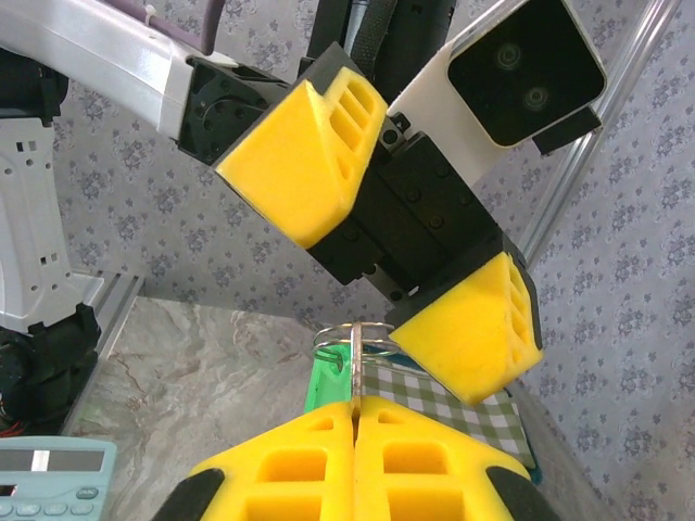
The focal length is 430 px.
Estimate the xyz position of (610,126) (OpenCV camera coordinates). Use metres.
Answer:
(0.471, -0.242, 0.756)

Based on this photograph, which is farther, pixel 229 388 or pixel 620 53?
pixel 620 53

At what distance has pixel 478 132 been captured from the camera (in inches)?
6.69

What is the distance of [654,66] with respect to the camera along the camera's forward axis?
0.696 meters

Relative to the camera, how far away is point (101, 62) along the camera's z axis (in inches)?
10.84

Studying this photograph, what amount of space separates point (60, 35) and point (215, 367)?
0.474 meters

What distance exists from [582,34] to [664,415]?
646 millimetres

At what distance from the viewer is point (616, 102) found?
2.439ft

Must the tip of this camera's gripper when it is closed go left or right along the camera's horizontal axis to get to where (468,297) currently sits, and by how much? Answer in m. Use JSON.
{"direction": "right", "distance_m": 0.042}

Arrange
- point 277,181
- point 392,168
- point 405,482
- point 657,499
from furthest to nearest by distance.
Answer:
point 657,499 → point 392,168 → point 277,181 → point 405,482

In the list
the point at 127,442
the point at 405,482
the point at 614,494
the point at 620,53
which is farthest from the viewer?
the point at 620,53

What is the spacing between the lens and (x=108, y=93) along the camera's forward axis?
0.280 meters

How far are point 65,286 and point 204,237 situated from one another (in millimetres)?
341

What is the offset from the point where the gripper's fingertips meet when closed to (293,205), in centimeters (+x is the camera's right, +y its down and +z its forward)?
(-1.4, -4.8, 0.6)

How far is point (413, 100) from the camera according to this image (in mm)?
171

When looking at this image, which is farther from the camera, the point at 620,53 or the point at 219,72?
the point at 620,53

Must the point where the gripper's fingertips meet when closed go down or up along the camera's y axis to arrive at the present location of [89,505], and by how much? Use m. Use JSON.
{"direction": "down", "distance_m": 0.197}

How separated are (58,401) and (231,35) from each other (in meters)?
0.559

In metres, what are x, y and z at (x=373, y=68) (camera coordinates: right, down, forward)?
(0.012, -0.099, 0.217)

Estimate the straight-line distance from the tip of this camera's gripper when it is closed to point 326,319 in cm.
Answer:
80.7

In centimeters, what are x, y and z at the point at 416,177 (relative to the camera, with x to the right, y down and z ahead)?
(2.7, -3.3, 17.0)

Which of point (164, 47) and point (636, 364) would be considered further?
point (636, 364)

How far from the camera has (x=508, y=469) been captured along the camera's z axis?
6.3cm

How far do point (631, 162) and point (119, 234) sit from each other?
34.74 inches

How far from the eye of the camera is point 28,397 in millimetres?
450

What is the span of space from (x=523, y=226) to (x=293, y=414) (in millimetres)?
588

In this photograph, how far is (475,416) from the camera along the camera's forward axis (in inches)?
27.25
